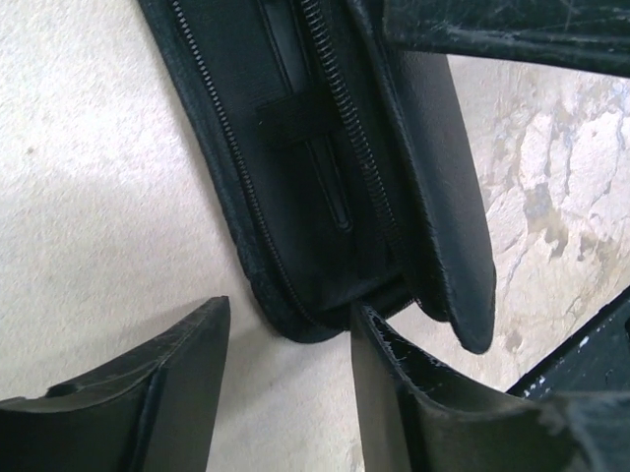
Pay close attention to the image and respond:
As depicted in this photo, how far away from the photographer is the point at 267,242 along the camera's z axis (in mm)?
146

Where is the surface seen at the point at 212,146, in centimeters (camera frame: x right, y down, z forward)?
(-3.3, -2.9, 13.7)

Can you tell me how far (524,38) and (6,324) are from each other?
0.148m

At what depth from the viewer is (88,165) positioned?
0.422 ft

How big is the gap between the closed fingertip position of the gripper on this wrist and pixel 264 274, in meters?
0.015

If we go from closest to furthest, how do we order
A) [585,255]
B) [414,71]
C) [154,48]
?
[414,71]
[154,48]
[585,255]

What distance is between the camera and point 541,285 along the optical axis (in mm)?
240

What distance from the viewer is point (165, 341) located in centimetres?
10.0

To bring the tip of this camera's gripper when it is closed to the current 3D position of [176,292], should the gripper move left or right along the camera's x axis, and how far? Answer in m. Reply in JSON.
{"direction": "left", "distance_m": 0.038}

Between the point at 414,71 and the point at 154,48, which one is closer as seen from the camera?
the point at 414,71

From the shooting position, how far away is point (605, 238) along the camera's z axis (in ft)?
0.877

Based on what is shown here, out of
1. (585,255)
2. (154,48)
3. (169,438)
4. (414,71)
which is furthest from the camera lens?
(585,255)

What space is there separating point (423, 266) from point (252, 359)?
0.076m

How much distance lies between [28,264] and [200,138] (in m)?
0.064

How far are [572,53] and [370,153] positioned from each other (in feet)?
0.163

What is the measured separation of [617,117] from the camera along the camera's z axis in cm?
26.7

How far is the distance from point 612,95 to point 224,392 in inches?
11.14

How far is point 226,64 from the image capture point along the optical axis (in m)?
0.136

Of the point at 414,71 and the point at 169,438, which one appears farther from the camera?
the point at 414,71

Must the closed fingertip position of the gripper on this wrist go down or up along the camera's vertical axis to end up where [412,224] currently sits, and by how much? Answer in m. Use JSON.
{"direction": "up", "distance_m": 0.029}

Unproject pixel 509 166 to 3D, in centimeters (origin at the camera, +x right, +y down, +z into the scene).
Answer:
(10.1, -3.6, 22.1)

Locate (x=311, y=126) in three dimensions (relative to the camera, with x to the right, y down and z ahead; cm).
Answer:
(-0.1, -3.9, 15.1)

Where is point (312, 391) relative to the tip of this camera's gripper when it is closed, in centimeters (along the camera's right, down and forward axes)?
(0.8, 3.8, 2.4)

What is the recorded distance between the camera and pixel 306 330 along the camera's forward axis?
6.32 inches

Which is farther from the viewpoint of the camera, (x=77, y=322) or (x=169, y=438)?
(x=77, y=322)

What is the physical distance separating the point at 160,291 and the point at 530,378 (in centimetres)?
20.8

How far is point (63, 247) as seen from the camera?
4.98 inches
